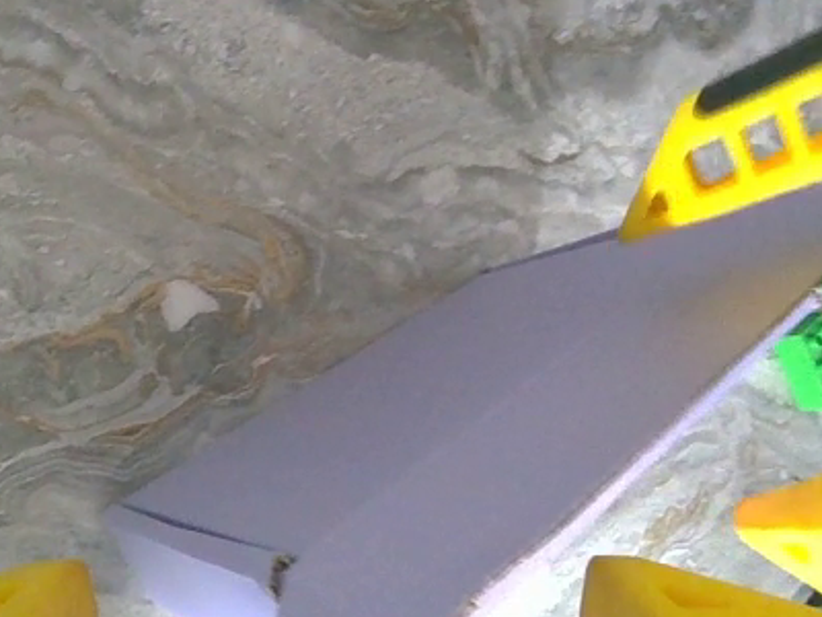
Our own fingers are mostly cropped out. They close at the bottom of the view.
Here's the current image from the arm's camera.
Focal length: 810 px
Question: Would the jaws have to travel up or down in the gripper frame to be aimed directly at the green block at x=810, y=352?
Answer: down

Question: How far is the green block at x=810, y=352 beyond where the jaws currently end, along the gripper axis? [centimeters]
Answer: about 32.7cm

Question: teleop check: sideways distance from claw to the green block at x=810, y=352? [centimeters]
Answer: 26.8cm to the right

